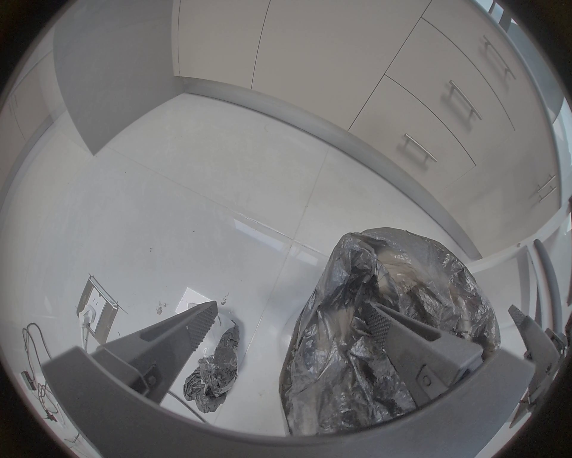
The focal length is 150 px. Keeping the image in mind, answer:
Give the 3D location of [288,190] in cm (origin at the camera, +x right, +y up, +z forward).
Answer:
(0.8, 10.6, 41.7)

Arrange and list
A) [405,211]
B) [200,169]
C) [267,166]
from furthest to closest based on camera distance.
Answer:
[405,211]
[267,166]
[200,169]

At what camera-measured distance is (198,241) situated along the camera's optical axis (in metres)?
0.299

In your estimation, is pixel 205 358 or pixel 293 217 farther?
pixel 293 217

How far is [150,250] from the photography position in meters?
0.261

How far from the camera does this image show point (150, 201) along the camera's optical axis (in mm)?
299

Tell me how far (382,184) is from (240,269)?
0.640 m

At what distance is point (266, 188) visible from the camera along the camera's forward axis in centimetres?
40.0

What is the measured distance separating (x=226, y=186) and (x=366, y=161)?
563 mm

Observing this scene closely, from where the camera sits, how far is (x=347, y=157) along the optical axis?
57.4 centimetres

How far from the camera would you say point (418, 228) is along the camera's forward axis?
545 millimetres

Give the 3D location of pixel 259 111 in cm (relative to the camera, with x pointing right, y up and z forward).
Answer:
(-11.2, 50.1, 54.9)

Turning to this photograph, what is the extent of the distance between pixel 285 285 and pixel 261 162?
348mm

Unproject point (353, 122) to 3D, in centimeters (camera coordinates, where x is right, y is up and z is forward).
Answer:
(22.6, 35.5, 42.3)

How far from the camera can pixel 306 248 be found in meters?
0.361

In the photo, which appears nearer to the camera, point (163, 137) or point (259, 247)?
point (259, 247)

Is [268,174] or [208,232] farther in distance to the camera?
[268,174]

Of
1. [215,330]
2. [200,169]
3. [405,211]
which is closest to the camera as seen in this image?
[215,330]

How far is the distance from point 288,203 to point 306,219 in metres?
0.062

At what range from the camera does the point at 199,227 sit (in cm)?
31.2

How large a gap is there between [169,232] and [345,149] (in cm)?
66.8

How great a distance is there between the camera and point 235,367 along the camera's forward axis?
184 millimetres

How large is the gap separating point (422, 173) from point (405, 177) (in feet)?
0.298
